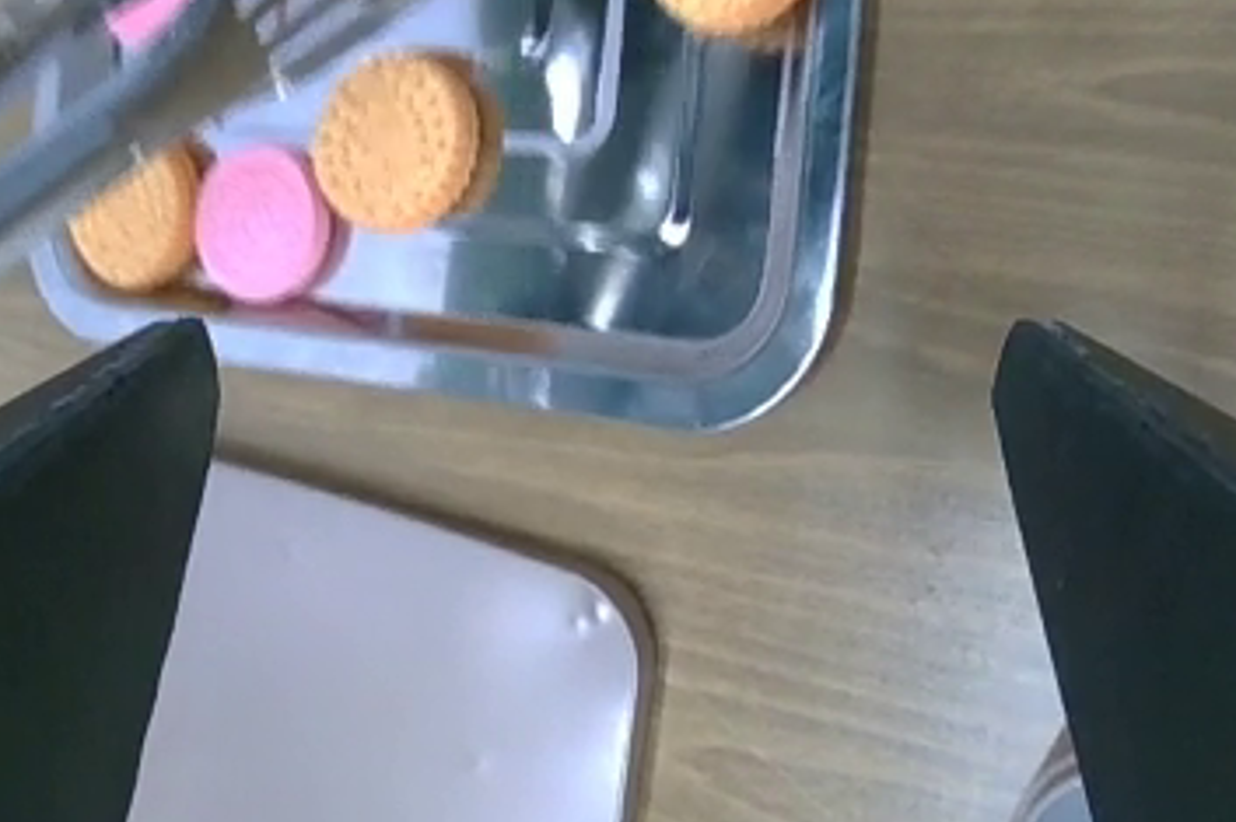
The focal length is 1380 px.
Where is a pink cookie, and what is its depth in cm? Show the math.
Position in the image: (267, 218)
Edge pixels: (264, 148), (264, 302)
Span in the image = 302 - 148 = 154 px
Actual span ≈ 4.2 cm
Depth = focal length · actual span / span in the image = 1380 · 4.2 / 154 = 37.6 cm
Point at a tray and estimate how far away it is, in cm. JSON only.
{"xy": [646, 271], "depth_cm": 32.4}
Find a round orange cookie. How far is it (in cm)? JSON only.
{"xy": [397, 148], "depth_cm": 34.5}
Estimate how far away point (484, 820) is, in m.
0.337
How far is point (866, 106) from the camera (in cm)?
30.1
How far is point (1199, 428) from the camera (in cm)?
11.3
